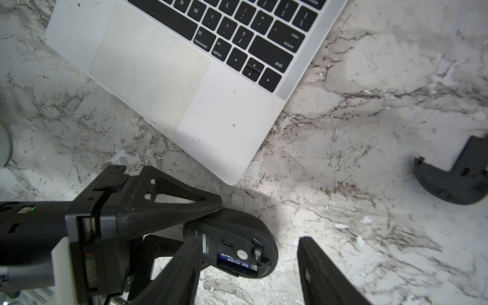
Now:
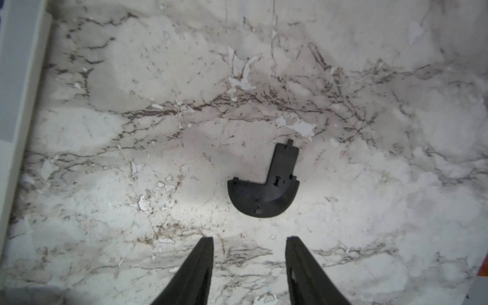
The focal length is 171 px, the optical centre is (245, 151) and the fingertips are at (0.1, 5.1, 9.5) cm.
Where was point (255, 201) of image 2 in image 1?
[438, 184]
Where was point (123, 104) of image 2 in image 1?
[344, 88]
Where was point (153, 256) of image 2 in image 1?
[327, 206]
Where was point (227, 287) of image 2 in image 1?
[381, 266]
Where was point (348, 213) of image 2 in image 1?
out of view
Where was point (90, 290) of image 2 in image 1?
[275, 215]
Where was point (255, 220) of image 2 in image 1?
[429, 206]
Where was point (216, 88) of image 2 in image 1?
[419, 82]
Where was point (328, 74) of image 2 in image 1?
out of view
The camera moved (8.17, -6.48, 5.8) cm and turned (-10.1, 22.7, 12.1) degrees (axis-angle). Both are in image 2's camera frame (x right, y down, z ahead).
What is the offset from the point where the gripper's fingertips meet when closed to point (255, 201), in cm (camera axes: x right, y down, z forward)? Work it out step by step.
In image 1: (438, 184)
Lens distortion: small
Corrected for the turn = (438, 184) rotated by (10.1, -22.7, -12.1) degrees = (327, 124)
Disparity in y = 124 - 201 = -77 px
Pixels from centre = 124 - 151 = -27 px
Depth = (focal length × move down - pixels from centre × move ahead) / disparity = (171 × (-6.48) - (-27) × 5.8) / (-77) = (-1108.08 - (-156.6)) / (-77) = -951.48 / (-77) = 12.4 cm
Right of the camera ≈ 0.7 cm
Down from the camera ≈ 3.4 cm
Offset = (right, down, depth) - fingertips = (0.7, 3.4, 12.4) - (0.1, 5.1, 9.5) = (0.6, -1.7, 2.9) cm
Would the fingertips close on that exact spot? no
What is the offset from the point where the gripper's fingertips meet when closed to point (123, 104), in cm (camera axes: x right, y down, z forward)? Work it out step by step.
In image 1: (344, 88)
Lens distortion: small
Corrected for the turn = (344, 88) rotated by (10.1, -22.7, -12.1) degrees = (255, 49)
Disparity in x = 255 - 123 = 132 px
Pixels from centre = 255 - 245 = 10 px
Depth = (focal length × move right - pixels from centre × move ahead) / disparity = (171 × 8.17 - 10 × 5.8) / 132 = (1397.07 - 58) / 132 = 1339.07 / 132 = 10.1 cm
Right of the camera ≈ -7.2 cm
Down from the camera ≈ -2.6 cm
Offset = (right, down, depth) - fingertips = (-7.2, -2.6, 10.1) - (0.1, 5.1, 9.5) = (-7.3, -7.7, 0.6) cm
Would the fingertips close on that exact spot? no
